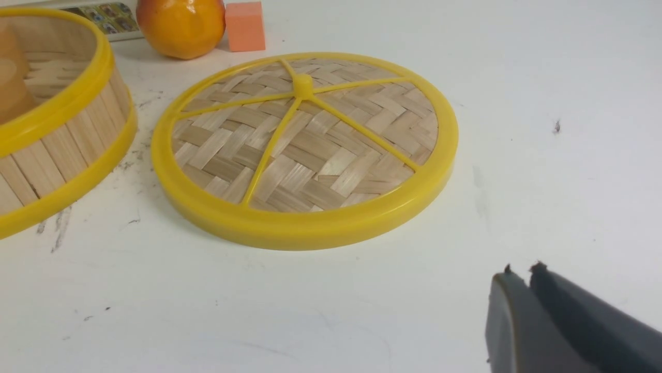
Say which is nearer to the lens: the spot at pixel <120, 31> or the spot at pixel <209, 307>.
The spot at pixel <209, 307>, I think.
Say which is nearer to the lens: the spot at pixel <362, 27> or the spot at pixel <262, 212>.
The spot at pixel <262, 212>, I think.
Say which is nearer to the lens: the spot at pixel <26, 285> or the spot at pixel <442, 94>.
The spot at pixel <26, 285>, I think.
How far off is the spot at pixel <32, 330> from whoever took this picture?
About 25.6 centimeters.
If I drew a straight line from the spot at pixel <32, 330> to the spot at pixel <362, 27>, how long would it be?
roughly 40.7 centimeters
How far is it from the spot at pixel <120, 31> over to the spot at pixel <209, 307>?
approx 36.4 centimeters
Compute the norm of the vector from the spot at pixel <442, 94> to the spot at pixel <26, 285>.
Around 33.5 centimeters.
